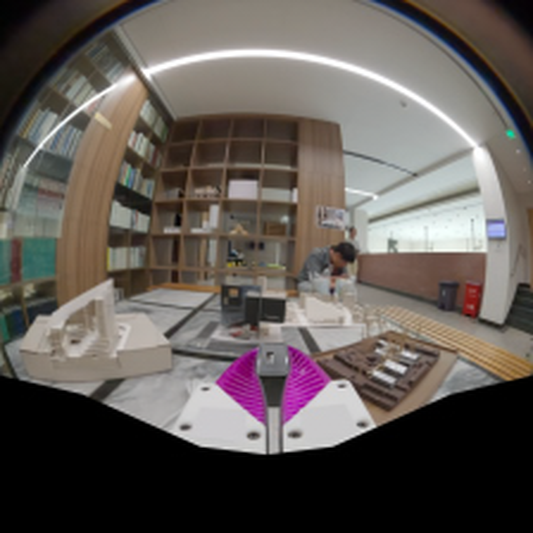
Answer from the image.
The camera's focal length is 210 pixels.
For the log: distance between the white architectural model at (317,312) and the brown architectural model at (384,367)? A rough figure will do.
approximately 0.69 meters
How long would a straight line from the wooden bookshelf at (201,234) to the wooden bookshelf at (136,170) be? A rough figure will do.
approximately 1.36 meters
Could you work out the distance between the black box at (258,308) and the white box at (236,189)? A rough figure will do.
approximately 2.60 meters
